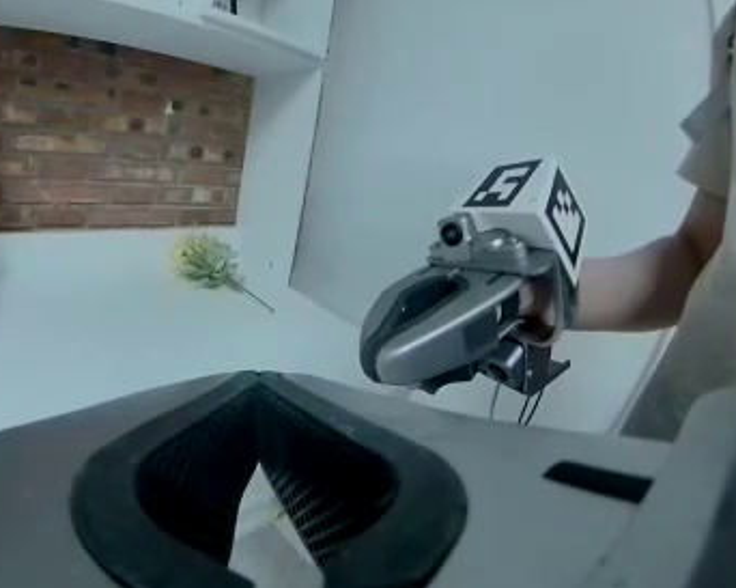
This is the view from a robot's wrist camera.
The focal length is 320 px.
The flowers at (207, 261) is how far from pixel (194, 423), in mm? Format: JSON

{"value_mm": 617}

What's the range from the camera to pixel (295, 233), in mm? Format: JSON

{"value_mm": 720}

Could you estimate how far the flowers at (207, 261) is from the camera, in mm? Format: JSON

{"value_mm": 614}

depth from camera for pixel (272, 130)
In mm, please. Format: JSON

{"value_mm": 699}

